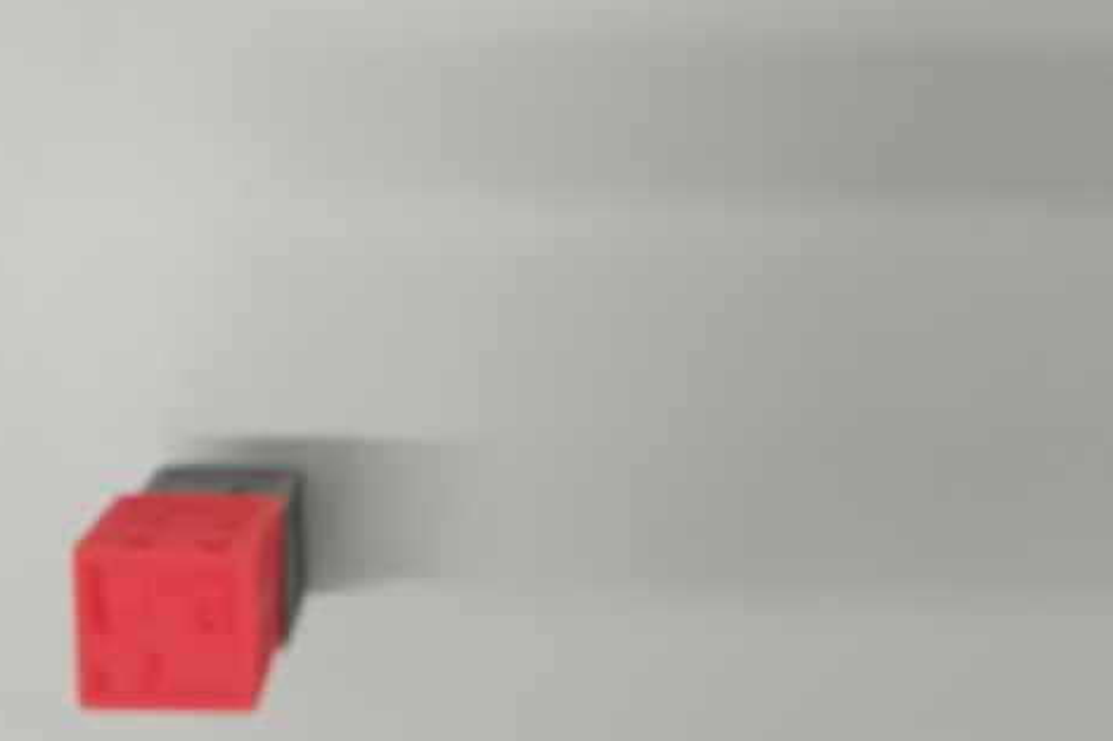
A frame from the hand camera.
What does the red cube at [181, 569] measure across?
Just about 67 mm.
